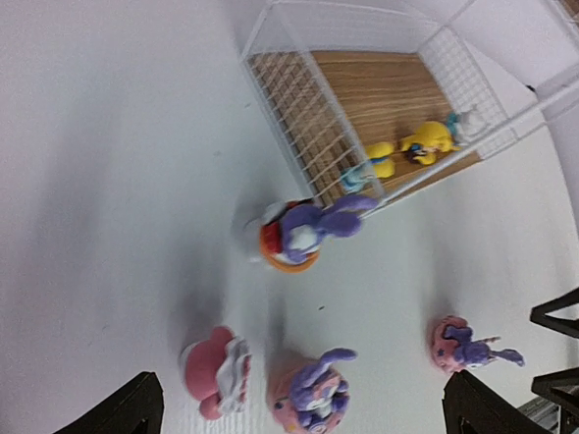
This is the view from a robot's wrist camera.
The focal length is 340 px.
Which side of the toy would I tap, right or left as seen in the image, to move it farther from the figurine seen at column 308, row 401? right
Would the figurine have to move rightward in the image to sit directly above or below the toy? no
